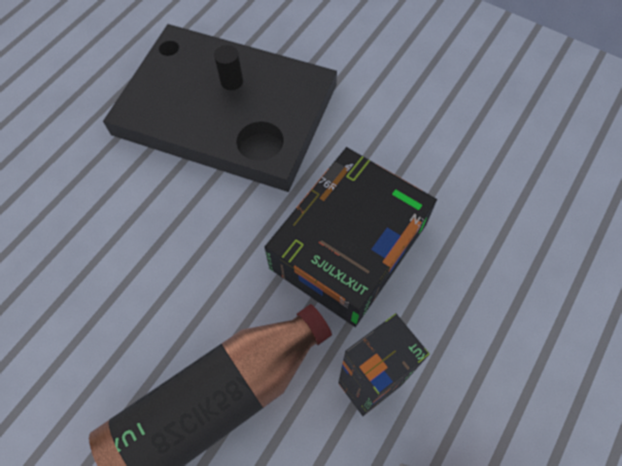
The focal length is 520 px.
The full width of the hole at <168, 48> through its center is 2.1 cm.
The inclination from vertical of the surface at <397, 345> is 90°.
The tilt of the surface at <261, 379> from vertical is 56°.
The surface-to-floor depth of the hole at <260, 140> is 1.9 cm.
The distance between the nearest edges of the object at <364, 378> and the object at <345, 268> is 2.7 cm.
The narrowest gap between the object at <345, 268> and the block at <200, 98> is 3.2 cm.
